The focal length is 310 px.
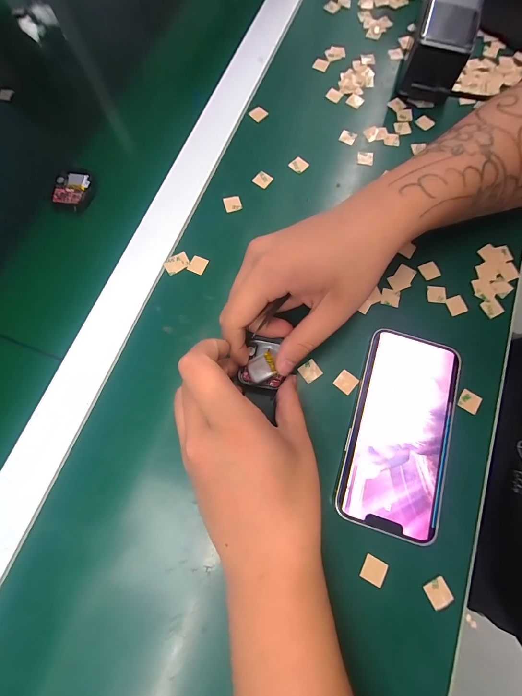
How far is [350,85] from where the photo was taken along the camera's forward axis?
1.081 feet

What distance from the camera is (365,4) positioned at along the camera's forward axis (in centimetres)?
36.8

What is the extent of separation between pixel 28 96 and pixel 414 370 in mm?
1416

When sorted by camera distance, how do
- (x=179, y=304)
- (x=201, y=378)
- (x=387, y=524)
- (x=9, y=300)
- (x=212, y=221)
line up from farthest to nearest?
1. (x=9, y=300)
2. (x=212, y=221)
3. (x=179, y=304)
4. (x=387, y=524)
5. (x=201, y=378)

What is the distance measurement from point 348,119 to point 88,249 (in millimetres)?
1088

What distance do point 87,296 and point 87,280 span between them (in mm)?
61

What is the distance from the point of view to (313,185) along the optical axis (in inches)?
11.74

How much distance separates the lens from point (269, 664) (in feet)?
0.493

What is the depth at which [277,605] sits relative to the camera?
15.6 centimetres

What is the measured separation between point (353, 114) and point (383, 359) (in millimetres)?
265

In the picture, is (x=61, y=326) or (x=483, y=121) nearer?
(x=483, y=121)

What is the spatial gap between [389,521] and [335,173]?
0.305 metres

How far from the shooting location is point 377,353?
0.246 metres

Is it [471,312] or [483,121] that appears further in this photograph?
[471,312]

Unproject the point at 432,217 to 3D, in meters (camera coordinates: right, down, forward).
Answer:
(0.116, -0.088, 0.206)

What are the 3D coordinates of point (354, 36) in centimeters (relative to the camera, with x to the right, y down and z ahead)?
(10.8, -36.0, 35.3)

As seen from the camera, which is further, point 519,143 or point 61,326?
point 61,326

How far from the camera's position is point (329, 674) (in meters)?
0.154

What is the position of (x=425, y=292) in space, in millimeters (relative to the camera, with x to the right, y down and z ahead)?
(144, -49, 267)

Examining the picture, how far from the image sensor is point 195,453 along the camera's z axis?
16.6cm

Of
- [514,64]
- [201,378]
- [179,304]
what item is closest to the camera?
[201,378]

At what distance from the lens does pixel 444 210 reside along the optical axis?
0.685 ft

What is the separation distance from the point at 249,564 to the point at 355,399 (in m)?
0.134
